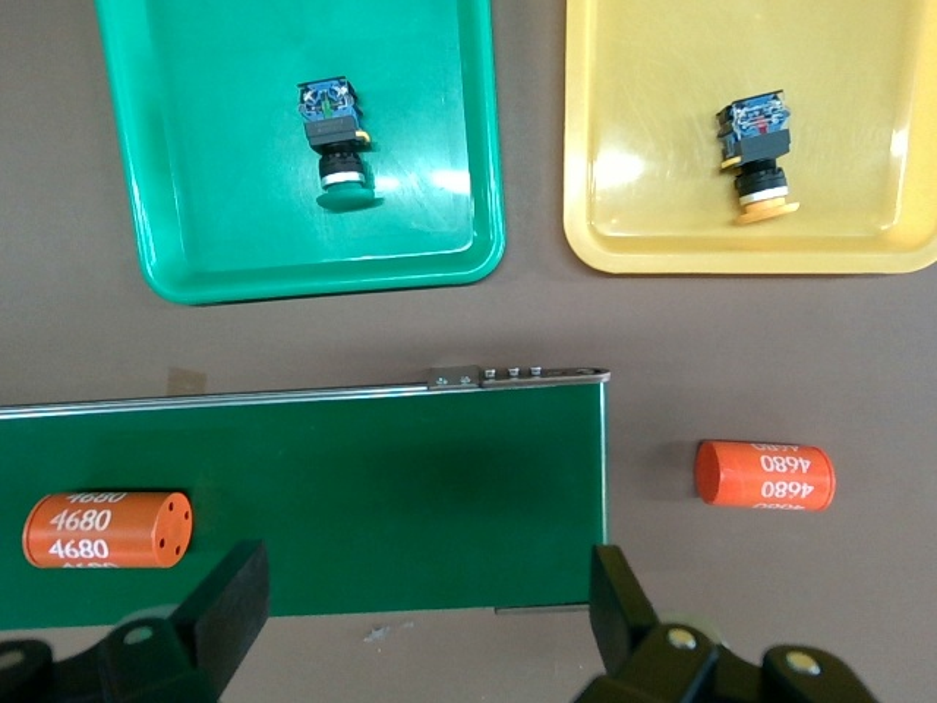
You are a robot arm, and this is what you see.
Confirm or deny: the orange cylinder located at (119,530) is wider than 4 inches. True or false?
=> False.
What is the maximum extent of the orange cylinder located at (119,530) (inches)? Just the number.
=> 4
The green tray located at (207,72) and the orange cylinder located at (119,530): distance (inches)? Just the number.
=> 12
